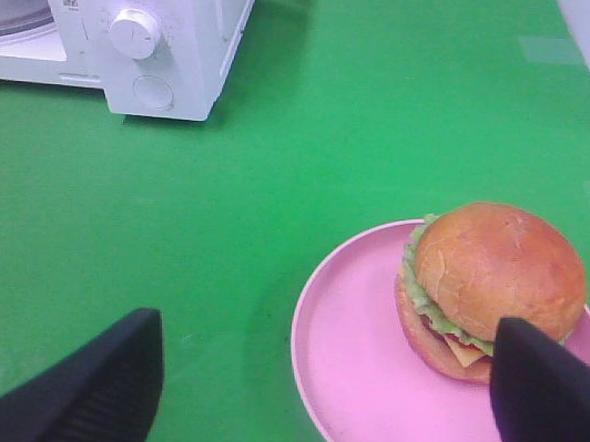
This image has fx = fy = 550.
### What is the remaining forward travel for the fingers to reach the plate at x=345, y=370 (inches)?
8.2

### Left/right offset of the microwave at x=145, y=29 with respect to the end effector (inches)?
5.5 to the left

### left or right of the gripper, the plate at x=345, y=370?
right

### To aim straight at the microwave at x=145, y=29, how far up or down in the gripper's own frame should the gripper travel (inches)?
1.8 up

